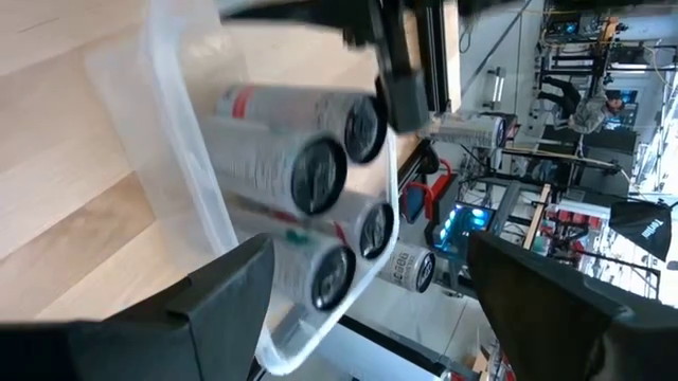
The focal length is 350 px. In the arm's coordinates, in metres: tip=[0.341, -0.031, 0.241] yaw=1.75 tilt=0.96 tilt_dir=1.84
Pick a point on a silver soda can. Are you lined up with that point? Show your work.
Silver soda can: at (361, 128)
Going straight down, the gripper lands at: (73, 157)
Gap right in the picture: about 0.131 m
Gap up in the picture: about 0.019 m
Picture right, in the arm's axes = (cos(yaw), sin(yaw)) = (cos(1.75), sin(1.75)) = (-0.178, 0.984)
Picture up, in the arm's axes = (-sin(yaw), cos(yaw)) = (-0.984, -0.178)
Move = gap right * picture right + gap up * picture up = 0.131 * (-0.178, 0.984) + 0.019 * (-0.984, -0.178) = (-0.042, 0.126) m
New position = tip + move = (0.341, -0.031) + (-0.042, 0.126) = (0.299, 0.095) m
Distance to move = sqrt((-0.042)^2 + 0.126^2) = 0.133 m
Lined up (within 0.02 m)? 0.133 >= 0.02, so no
